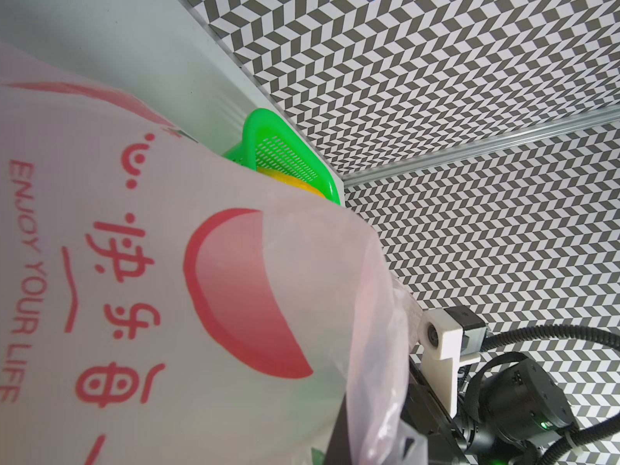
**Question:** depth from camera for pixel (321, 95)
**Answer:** 591 mm

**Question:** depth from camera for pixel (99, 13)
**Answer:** 317 mm

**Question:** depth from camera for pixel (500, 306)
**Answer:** 639 mm

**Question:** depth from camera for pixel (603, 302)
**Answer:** 531 mm

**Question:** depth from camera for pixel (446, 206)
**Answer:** 758 mm

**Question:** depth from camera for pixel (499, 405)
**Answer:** 209 mm

